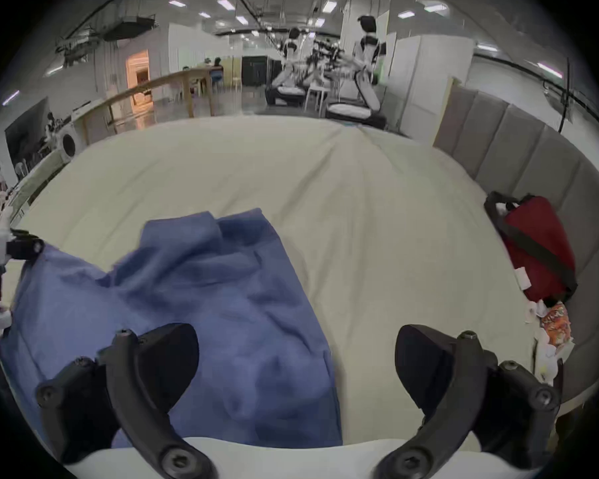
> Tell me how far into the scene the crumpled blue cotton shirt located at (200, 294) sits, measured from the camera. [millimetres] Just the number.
165
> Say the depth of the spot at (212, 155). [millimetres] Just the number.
366
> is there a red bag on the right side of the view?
Yes, there's a red bag with a dark strap on the right.
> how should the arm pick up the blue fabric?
Pinch it by an edge or corner and lift slowly so it doesn't bunch up or drag the sheet underneath.
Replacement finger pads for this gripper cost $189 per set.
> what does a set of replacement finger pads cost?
$189 per set
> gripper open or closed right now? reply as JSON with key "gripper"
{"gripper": "open"}
